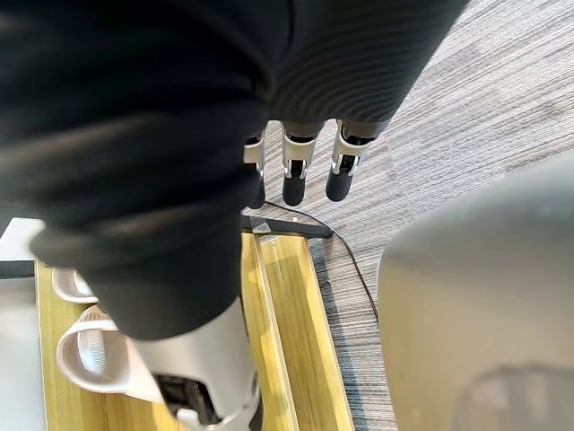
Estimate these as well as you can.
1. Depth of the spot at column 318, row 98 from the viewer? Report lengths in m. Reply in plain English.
The spot at column 318, row 98 appears at a camera distance of 0.073 m.
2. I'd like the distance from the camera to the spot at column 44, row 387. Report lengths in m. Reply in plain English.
Measured from the camera, the spot at column 44, row 387 is 0.361 m away.
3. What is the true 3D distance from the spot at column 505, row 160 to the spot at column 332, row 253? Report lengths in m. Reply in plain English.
The estimated distance from the spot at column 332, row 253 to the spot at column 505, row 160 is 0.368 m.
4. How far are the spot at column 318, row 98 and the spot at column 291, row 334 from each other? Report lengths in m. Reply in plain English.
The distance of the spot at column 318, row 98 from the spot at column 291, row 334 is about 0.557 m.
